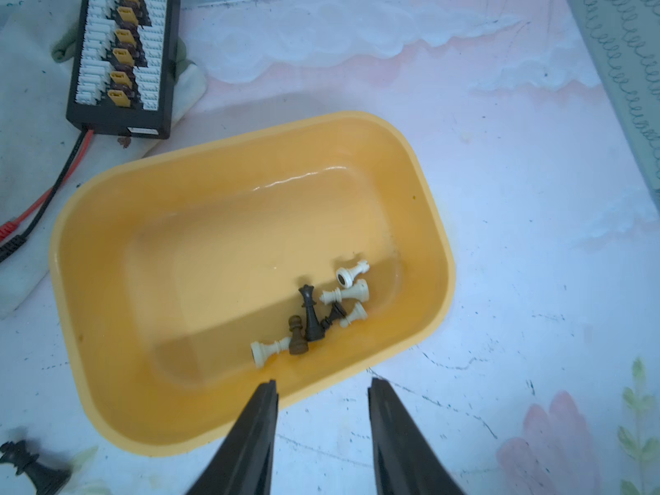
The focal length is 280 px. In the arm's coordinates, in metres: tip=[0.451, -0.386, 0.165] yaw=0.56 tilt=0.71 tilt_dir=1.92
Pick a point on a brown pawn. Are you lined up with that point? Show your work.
Brown pawn: at (297, 347)
Where the gripper would land if lowered vertically: (295, 347)
Gap right in the picture ≈ 0.001 m
Gap up in the picture ≈ -0.001 m
Picture right, in the arm's axes = (cos(yaw), sin(yaw)) = (cos(0.56), sin(0.56)) = (0.847, 0.531)
Picture up, in the arm's axes = (-sin(yaw), cos(yaw)) = (-0.531, 0.847)
Move = gap right * picture right + gap up * picture up = 0.001 * (0.847, 0.531) + (-0.001) * (-0.531, 0.847) = (0.001, 0.000) m
Goal = tip + move = (0.451, -0.386) + (0.001, 0.000) = (0.452, -0.386) m
Length of the move = sqrt(0.001^2 + 0.000^2) = 0.001 m
Lined up (within 0.02 m)? 0.001 < 0.02, so yes
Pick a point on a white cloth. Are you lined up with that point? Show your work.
White cloth: at (3, 131)
Where the gripper would land if lowered vertically: (295, 347)
Gap right in the picture ≈ -0.222 m
Gap up in the picture ≈ 0.149 m
Picture right, in the arm's axes = (cos(yaw), sin(yaw)) = (cos(0.56), sin(0.56)) = (0.847, 0.531)
Picture up, in the arm's axes = (-sin(yaw), cos(yaw)) = (-0.531, 0.847)
Move = gap right * picture right + gap up * picture up = -0.222 * (0.847, 0.531) + 0.149 * (-0.531, 0.847) = (-0.267, 0.008) m
Goal = tip + move = (0.451, -0.386) + (-0.267, 0.008) = (0.184, -0.378) m
Length of the move = sqrt((-0.267)^2 + 0.008^2) = 0.267 m
Lined up (within 0.02 m)? 0.267 >= 0.02, so no
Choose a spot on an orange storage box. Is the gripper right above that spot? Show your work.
Orange storage box: at (193, 238)
Where the gripper would land if lowered vertically: (295, 347)
Gap right in the picture ≈ -0.086 m
Gap up in the picture ≈ 0.081 m
Picture right, in the arm's axes = (cos(yaw), sin(yaw)) = (cos(0.56), sin(0.56)) = (0.847, 0.531)
Picture up, in the arm's axes = (-sin(yaw), cos(yaw)) = (-0.531, 0.847)
Move = gap right * picture right + gap up * picture up = -0.086 * (0.847, 0.531) + 0.081 * (-0.531, 0.847) = (-0.116, 0.023) m
Goal = tip + move = (0.451, -0.386) + (-0.116, 0.023) = (0.335, -0.363) m
Length of the move = sqrt((-0.116)^2 + 0.023^2) = 0.118 m
Lined up (within 0.02 m)? 0.118 >= 0.02, so no
